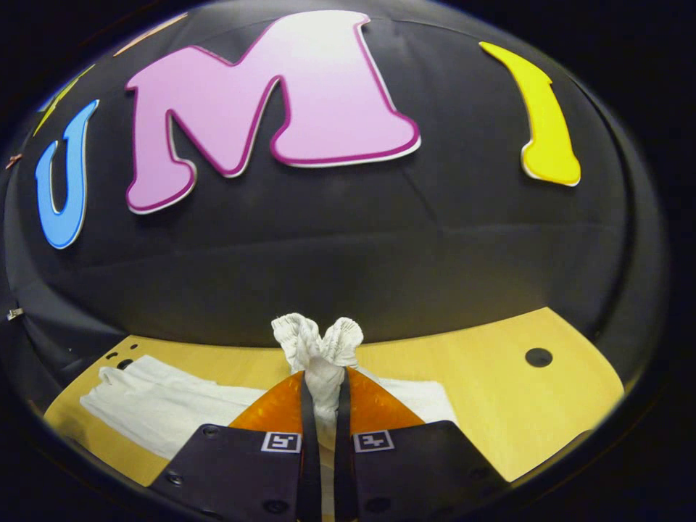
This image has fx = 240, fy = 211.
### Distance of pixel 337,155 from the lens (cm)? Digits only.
29.2

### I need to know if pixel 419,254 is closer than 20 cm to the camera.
no

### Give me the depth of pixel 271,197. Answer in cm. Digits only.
31.0

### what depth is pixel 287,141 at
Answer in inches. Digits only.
10.9

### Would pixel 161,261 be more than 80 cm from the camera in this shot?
no

